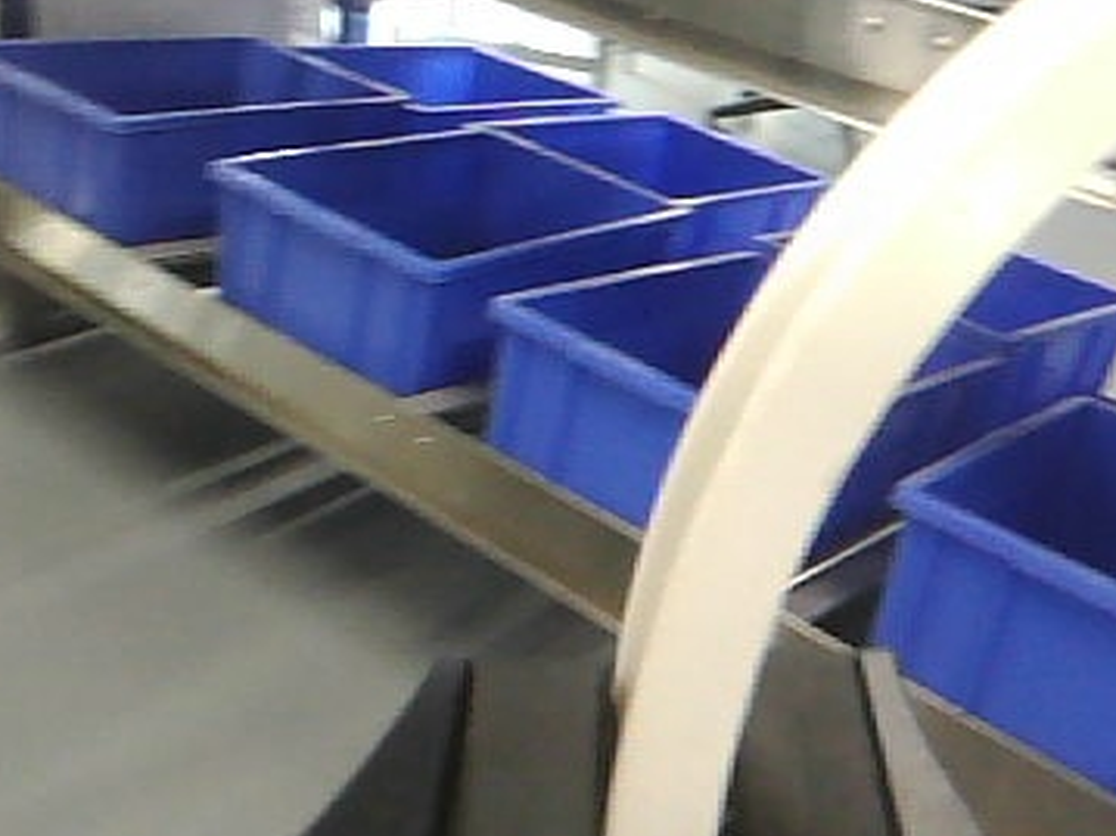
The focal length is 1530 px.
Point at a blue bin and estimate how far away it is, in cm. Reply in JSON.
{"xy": [368, 250], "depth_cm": 163.7}
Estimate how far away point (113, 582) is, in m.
1.915
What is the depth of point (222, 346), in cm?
191.1
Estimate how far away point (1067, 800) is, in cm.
117.8
